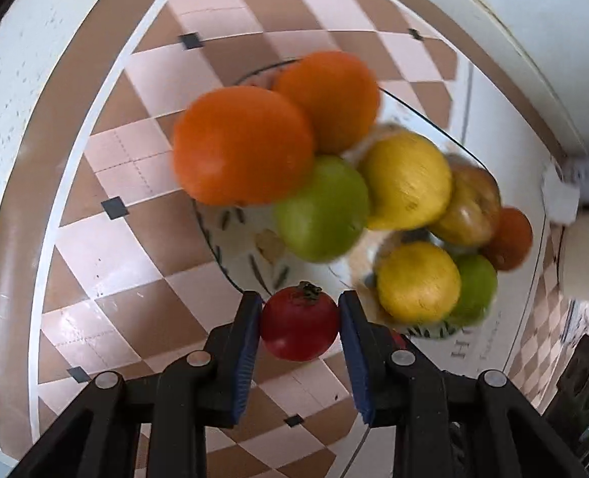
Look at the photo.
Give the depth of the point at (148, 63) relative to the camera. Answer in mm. 160 mm
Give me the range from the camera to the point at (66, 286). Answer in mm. 156 mm
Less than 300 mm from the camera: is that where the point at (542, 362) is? No
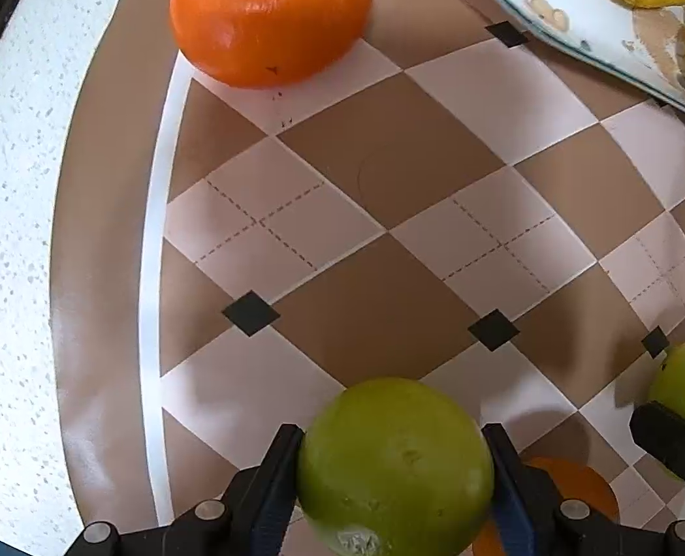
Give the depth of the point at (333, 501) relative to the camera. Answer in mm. 77 mm
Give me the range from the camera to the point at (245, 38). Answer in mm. 88 mm
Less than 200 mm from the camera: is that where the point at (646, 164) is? Yes
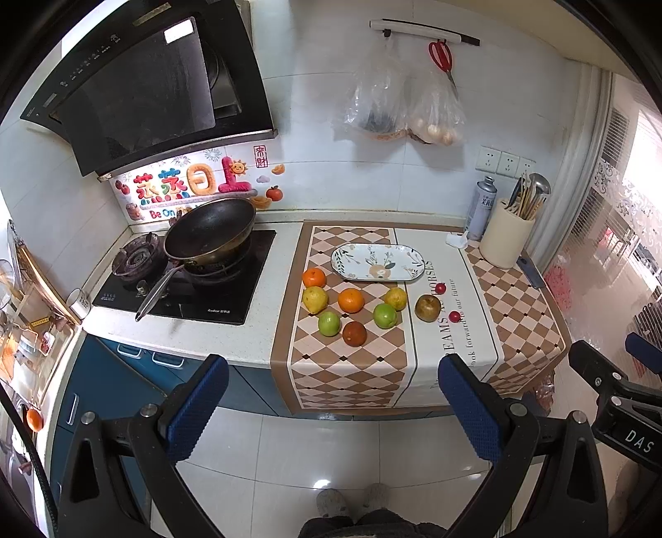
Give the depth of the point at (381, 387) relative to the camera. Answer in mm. 593 mm
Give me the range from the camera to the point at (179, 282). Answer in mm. 718 mm
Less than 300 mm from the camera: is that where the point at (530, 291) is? No
